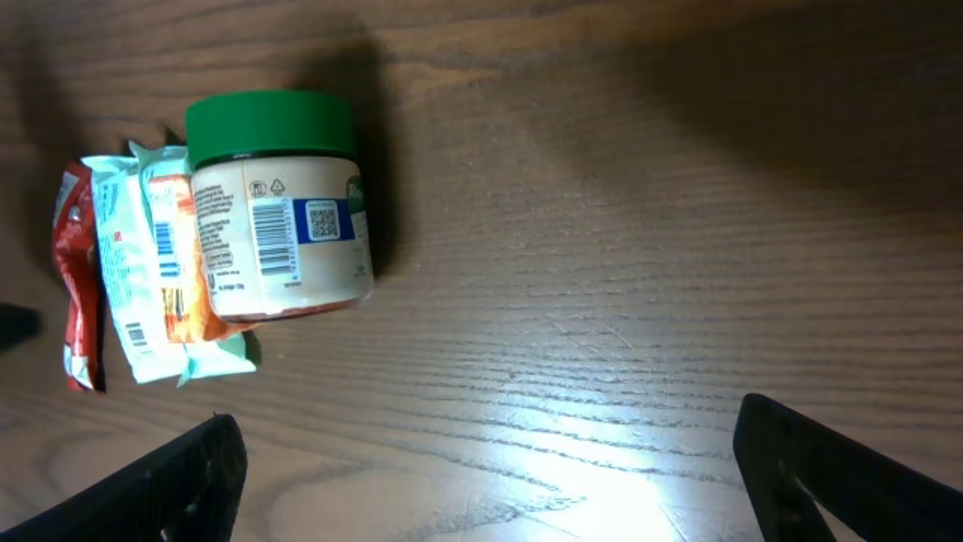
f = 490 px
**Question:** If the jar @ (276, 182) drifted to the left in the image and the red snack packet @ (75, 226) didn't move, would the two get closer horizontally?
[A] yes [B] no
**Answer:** [A] yes

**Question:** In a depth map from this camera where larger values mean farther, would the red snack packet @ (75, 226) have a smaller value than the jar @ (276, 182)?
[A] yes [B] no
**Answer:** [B] no

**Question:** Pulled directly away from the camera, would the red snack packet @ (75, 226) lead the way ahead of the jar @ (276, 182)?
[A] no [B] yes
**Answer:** [B] yes

